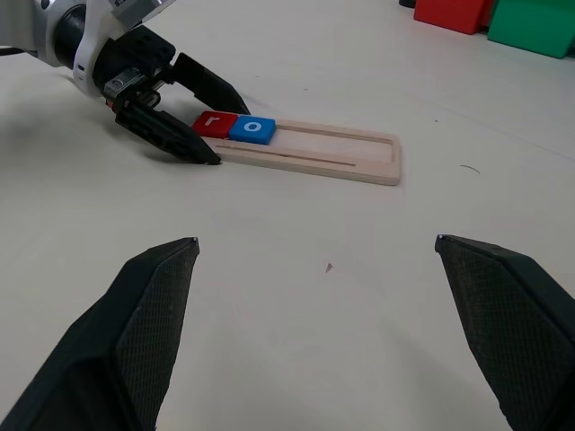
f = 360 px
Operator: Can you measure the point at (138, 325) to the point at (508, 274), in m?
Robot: 0.073 m
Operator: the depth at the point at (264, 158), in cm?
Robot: 26.7 cm
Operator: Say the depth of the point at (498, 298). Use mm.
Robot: 76 mm
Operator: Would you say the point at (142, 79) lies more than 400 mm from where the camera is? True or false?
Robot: False
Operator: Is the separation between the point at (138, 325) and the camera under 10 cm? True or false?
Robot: True
